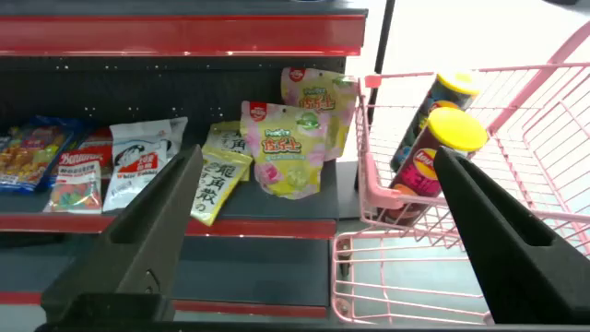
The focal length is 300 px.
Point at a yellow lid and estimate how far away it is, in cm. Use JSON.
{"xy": [457, 130], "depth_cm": 35.1}
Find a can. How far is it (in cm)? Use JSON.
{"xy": [454, 91], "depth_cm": 43.0}
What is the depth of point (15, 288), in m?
0.945
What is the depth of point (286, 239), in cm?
100.6
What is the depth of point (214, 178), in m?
0.669
